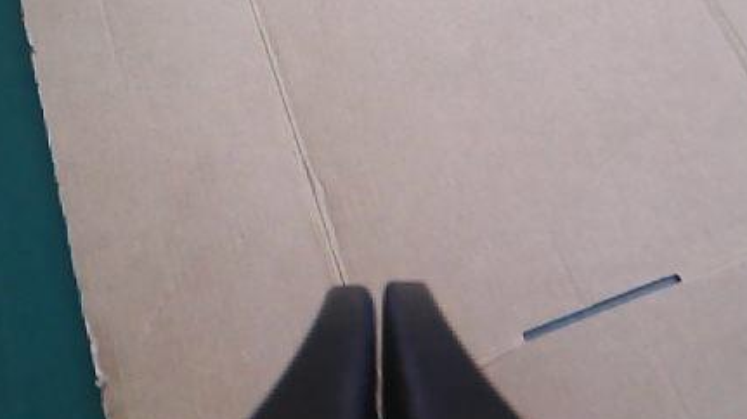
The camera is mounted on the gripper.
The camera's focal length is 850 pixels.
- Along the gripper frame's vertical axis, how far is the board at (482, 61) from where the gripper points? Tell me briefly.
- It's 30 millimeters down.
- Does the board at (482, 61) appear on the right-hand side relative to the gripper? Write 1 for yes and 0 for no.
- 1
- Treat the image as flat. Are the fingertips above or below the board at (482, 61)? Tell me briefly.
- The fingertips appear below the board at (482, 61) in the image.
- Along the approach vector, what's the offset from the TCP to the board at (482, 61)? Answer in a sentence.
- Ignoring sideways offset, the board at (482, 61) is ahead of the fingertips along the tool axis by 235 millimeters.
